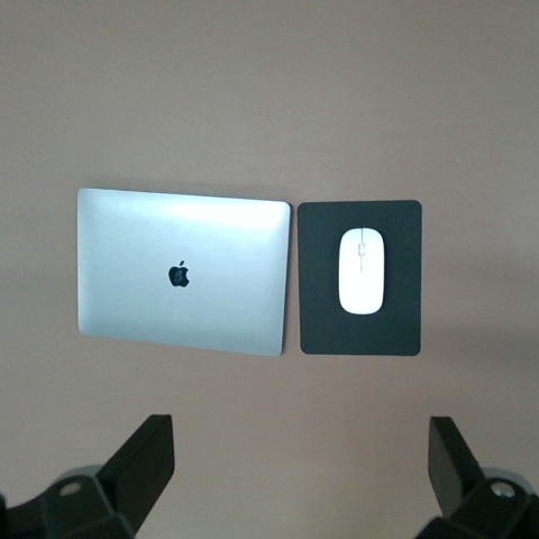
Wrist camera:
**Question:** From the wrist camera, does the white mouse show up left or right of the gripper?
**Answer:** Right!

**Question:** wrist view, how much up or down to line the jaws with the white mouse? (Unit: millimeters)
**Answer:** Should be 66 millimeters up.

**Question:** How far ahead, along the approach direction, is the white mouse from the gripper fingers? (Unit: millimeters)
**Answer:** Roughly 409 millimeters.

